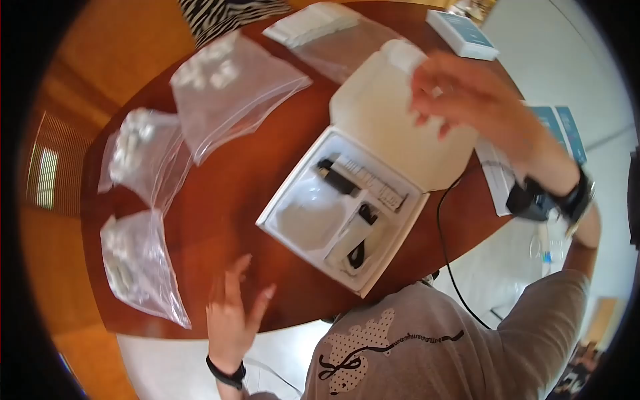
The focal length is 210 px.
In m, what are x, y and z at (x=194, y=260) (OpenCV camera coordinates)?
(-0.244, 0.108, 0.292)

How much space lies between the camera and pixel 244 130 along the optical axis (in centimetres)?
30.8

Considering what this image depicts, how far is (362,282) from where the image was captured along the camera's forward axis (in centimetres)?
26.3

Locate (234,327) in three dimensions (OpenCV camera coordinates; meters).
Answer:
(-0.108, 0.142, 0.176)

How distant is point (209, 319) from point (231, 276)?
0.230 feet

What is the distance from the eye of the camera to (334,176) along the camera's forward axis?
0.314 metres

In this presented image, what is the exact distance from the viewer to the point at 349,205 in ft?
0.896

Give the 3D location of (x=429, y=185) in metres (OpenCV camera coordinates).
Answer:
(0.141, -0.021, 0.272)

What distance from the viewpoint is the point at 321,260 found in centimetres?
26.3

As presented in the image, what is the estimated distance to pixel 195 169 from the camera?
0.316 meters

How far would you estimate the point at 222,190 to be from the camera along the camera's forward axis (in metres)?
0.310

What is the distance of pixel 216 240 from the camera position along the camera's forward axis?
0.984 ft

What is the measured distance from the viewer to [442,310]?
18.0cm
